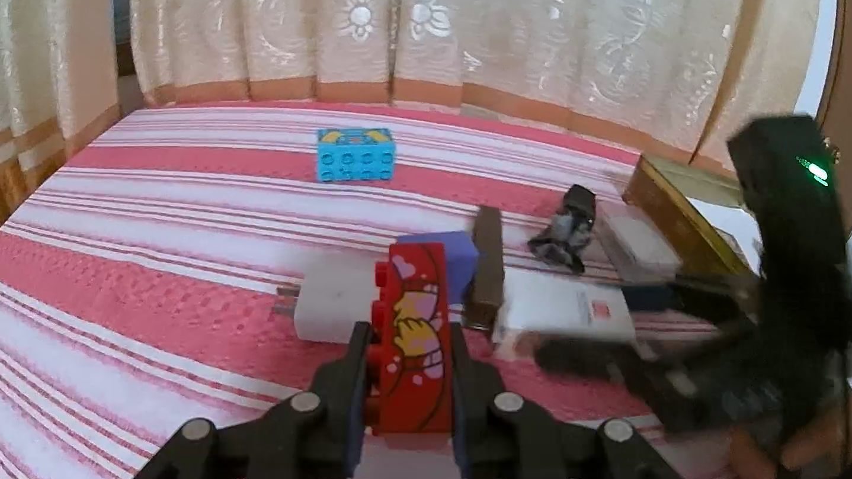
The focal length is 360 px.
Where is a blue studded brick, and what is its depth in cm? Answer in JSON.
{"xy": [354, 154], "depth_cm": 28.0}
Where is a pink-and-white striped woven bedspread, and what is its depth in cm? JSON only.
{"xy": [121, 288], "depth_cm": 17.5}
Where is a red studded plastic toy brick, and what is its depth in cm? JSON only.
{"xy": [416, 341], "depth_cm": 10.2}
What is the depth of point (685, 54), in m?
0.37
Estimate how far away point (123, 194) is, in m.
0.25
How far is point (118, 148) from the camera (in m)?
0.32
